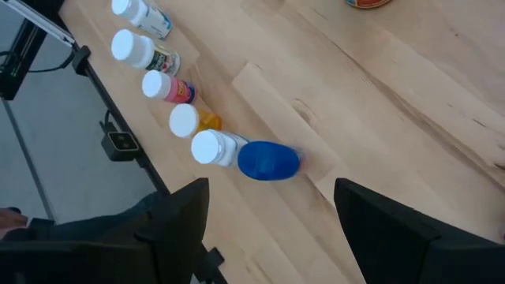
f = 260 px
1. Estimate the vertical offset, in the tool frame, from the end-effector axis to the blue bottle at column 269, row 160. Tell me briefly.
The gripper should go 0.051 m down.
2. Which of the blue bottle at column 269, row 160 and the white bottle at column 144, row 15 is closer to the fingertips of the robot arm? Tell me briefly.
My pick is the blue bottle.
